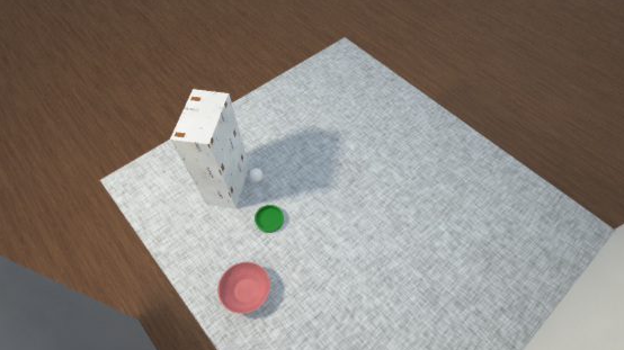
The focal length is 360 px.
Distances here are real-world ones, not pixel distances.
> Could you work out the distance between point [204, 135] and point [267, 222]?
260mm.
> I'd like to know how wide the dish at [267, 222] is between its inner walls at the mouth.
58mm.
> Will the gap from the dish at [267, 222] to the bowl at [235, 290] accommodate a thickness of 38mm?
Yep.
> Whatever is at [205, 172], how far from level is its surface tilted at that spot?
90 deg.
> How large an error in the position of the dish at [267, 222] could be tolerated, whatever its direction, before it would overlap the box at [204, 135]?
52mm.
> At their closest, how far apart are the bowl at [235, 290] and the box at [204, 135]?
143mm.
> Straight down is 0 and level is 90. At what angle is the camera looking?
33 deg.
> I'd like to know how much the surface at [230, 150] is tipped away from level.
90 deg.
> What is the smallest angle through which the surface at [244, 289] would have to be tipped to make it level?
0 deg.
